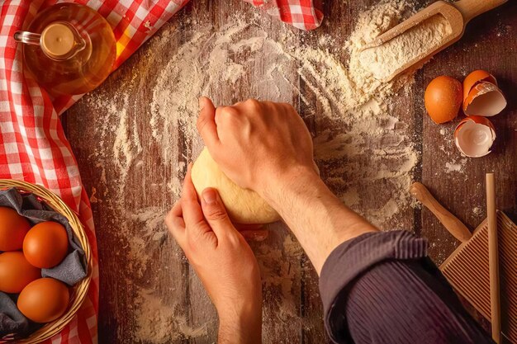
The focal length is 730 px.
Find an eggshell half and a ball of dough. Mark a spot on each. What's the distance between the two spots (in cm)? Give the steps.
Eggshell half: pixel (484, 100), depth ≈ 82.6 cm
Ball of dough: pixel (231, 193), depth ≈ 78.6 cm
Offset across the image ≈ 30.5 cm
Depth offset = 82.6 - 78.6 = 4.0 cm
Straight-line distance = √(offset across the image² + depth offset²) = √(30.5² + 4.0²) = 30.8 cm
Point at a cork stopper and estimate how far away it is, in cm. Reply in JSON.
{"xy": [58, 40], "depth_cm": 74.5}
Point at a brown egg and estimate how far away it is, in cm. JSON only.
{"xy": [44, 300], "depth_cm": 75.1}
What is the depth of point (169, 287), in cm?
85.4
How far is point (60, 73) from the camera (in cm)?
79.2
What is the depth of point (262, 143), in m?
0.78
